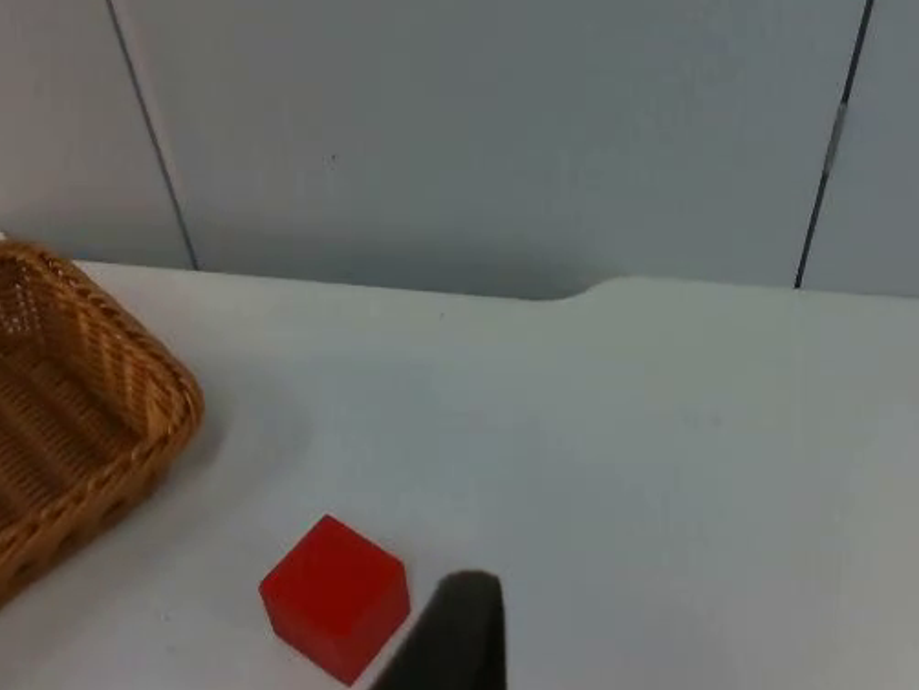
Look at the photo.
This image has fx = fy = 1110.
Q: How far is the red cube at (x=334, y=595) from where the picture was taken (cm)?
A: around 51.4 cm
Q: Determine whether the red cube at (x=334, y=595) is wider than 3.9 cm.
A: yes
